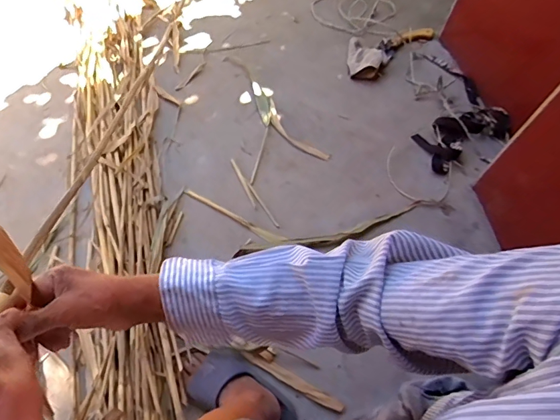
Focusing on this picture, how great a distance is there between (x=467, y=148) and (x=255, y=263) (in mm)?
993

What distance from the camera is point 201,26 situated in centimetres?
156.9

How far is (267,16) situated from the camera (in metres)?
1.63

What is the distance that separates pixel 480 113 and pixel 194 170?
86.1 centimetres

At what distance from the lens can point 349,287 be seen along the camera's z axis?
0.39 metres

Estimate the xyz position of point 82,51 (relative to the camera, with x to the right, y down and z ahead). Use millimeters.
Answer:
(-665, -536, 1423)

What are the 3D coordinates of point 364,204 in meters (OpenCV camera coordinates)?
(0.227, -0.015, 1.141)

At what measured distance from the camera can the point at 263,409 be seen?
0.79 meters

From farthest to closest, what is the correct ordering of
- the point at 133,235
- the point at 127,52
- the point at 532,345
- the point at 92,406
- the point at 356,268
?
the point at 127,52, the point at 133,235, the point at 92,406, the point at 356,268, the point at 532,345

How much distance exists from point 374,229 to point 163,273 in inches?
28.13

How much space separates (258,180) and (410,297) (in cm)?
83.7

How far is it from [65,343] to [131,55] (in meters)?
1.22

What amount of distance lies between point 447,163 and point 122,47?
1.11m

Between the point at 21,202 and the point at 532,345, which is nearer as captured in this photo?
the point at 532,345

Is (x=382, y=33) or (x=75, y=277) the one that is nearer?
(x=75, y=277)

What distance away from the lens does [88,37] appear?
1381 millimetres

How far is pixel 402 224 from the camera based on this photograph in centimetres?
110.9

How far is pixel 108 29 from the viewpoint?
1.47m

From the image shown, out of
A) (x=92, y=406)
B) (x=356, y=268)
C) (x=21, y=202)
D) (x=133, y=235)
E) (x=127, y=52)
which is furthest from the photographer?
(x=127, y=52)

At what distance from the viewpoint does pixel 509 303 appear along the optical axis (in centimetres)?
28.7

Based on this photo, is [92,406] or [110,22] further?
[110,22]

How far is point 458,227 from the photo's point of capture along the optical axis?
3.558ft

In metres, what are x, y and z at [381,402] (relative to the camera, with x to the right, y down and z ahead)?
(0.215, 0.408, 0.895)
